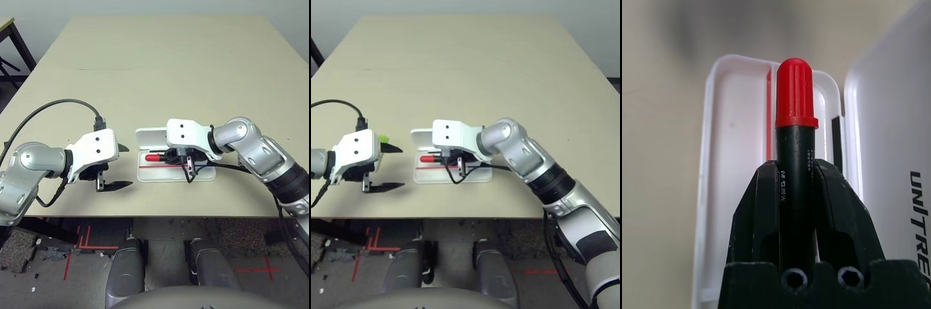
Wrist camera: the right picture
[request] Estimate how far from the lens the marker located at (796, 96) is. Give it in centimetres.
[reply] 11.4
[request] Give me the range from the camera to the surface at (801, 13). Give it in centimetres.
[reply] 19.8
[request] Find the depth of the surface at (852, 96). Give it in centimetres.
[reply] 16.1
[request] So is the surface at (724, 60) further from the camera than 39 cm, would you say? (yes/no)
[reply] No.
